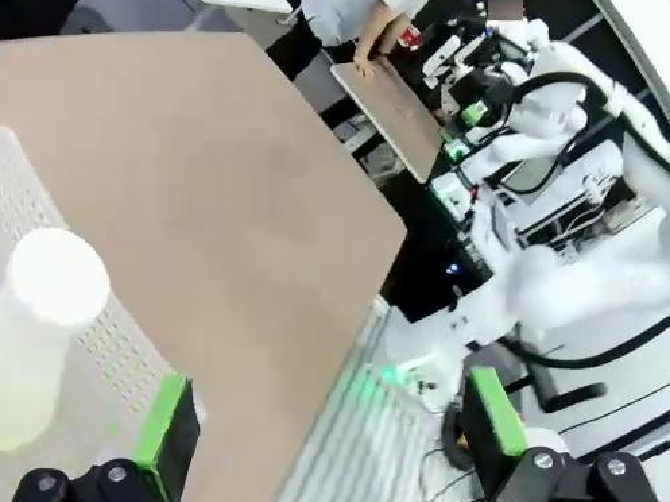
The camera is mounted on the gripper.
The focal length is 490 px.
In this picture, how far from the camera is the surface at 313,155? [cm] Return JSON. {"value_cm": 94.3}
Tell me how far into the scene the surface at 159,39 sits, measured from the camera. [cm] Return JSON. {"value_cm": 73.8}
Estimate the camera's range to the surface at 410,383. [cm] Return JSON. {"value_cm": 97.0}
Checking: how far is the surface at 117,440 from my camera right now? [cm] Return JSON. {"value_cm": 35.0}
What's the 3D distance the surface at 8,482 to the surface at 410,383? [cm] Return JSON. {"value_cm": 81.3}
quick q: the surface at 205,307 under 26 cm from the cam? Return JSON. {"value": false}
